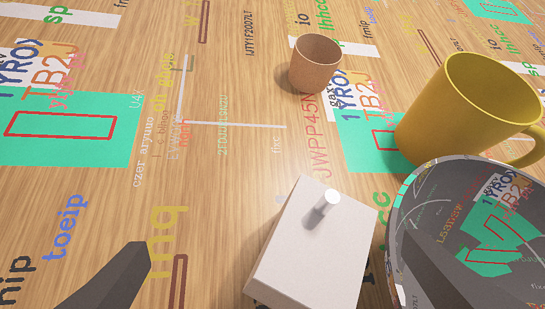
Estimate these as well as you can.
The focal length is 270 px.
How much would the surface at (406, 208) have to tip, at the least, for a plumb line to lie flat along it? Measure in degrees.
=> 33
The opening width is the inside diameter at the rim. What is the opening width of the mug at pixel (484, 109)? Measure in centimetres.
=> 8.4
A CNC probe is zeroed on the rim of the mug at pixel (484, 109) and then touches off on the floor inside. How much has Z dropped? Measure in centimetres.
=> 8.8
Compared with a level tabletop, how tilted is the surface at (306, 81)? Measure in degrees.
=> 86
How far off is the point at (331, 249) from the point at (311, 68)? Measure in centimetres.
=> 19.7
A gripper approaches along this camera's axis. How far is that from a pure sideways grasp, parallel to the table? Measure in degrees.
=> 56
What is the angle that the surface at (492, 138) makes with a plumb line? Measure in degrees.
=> 4
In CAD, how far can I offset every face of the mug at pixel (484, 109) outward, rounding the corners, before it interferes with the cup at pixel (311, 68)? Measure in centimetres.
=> 8.7
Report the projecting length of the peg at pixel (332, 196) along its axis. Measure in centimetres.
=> 2.0
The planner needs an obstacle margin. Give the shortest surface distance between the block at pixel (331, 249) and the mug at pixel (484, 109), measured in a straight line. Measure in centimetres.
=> 12.2
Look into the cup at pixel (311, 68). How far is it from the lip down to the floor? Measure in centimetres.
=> 3.8
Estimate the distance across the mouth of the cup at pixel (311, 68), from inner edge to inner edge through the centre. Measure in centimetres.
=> 5.2
